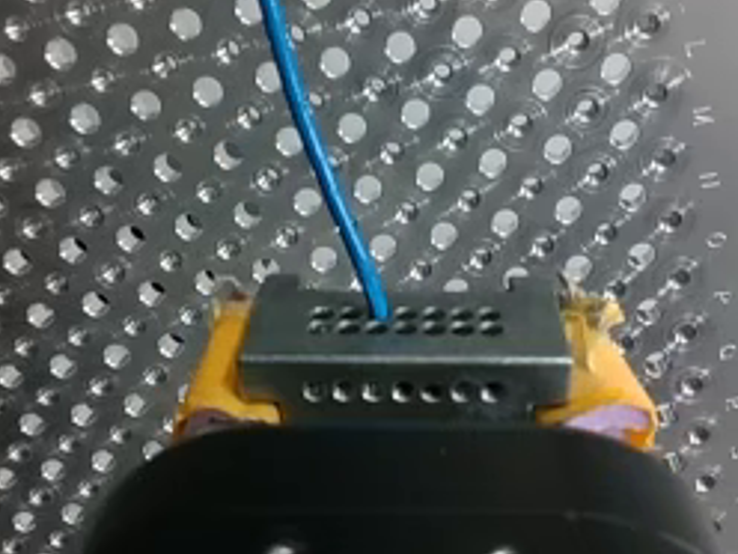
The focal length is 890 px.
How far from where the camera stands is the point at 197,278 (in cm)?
30.7

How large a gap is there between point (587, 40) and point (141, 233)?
0.159 m

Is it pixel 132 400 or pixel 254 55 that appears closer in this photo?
pixel 254 55

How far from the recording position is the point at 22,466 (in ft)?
1.102

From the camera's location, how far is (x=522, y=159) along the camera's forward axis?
0.987ft

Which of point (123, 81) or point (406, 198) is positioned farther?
point (406, 198)

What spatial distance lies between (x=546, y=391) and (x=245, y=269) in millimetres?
203

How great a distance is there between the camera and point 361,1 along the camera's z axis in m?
0.277

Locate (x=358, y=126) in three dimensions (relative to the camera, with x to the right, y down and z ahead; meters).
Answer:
(-0.003, -0.050, 0.296)

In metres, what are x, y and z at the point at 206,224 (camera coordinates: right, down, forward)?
(-0.054, -0.017, 0.299)

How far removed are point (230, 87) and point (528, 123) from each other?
0.319 feet

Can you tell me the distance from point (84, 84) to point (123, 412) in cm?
11.6

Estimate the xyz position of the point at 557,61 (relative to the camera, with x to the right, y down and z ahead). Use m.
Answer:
(0.061, -0.069, 0.287)

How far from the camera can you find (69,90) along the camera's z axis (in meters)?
0.281

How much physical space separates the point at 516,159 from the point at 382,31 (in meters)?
0.062

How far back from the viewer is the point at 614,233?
30.8 centimetres

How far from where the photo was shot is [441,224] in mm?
311

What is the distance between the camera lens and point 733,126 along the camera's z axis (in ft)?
0.951

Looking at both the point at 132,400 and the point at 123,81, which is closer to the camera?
the point at 123,81

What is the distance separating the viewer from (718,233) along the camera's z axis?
30.4 cm

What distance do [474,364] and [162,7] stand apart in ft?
0.654
